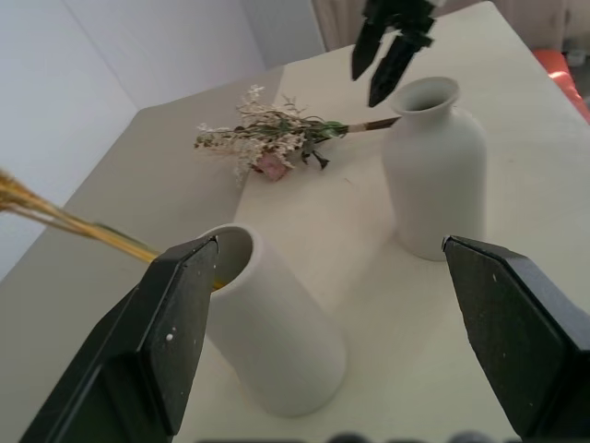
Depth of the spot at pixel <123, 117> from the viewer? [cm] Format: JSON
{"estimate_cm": 86.9}
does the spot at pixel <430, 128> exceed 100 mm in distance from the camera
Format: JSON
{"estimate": true}
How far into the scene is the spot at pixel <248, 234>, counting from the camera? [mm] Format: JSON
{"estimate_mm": 216}
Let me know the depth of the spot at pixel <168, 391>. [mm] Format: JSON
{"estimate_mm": 67}
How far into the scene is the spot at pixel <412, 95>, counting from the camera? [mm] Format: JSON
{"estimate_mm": 268}
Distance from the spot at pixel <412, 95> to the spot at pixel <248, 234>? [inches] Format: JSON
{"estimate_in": 6.4}
